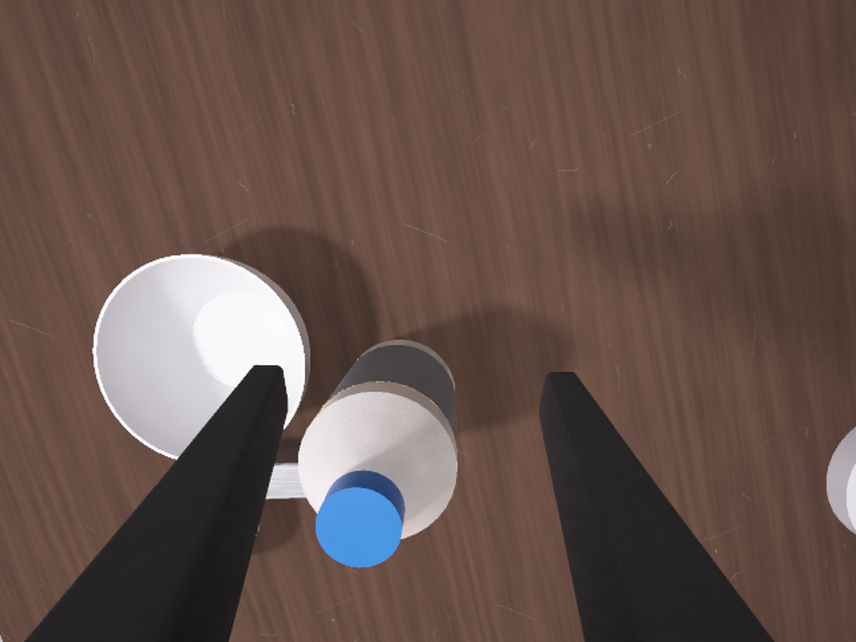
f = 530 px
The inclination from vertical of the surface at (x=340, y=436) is 35 degrees.
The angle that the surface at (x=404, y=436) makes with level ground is 55 degrees.
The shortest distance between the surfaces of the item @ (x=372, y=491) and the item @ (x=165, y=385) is 1.4 centimeters.
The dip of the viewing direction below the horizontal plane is 80 degrees.
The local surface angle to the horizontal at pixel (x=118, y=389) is 84 degrees.
